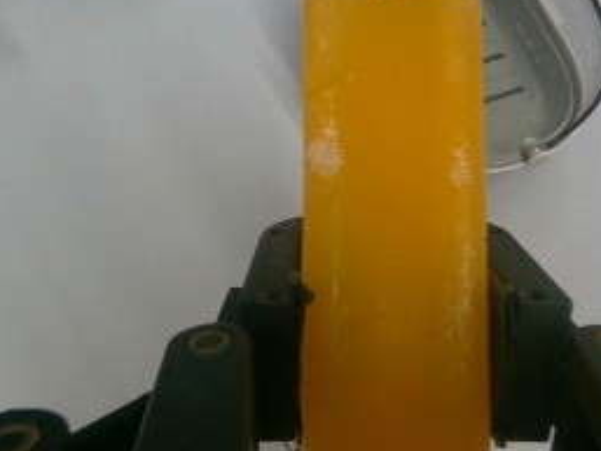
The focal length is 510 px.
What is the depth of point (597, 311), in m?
0.215
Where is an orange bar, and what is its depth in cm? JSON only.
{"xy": [396, 391], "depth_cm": 7.8}
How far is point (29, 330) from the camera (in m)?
0.210
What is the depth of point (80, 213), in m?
0.220
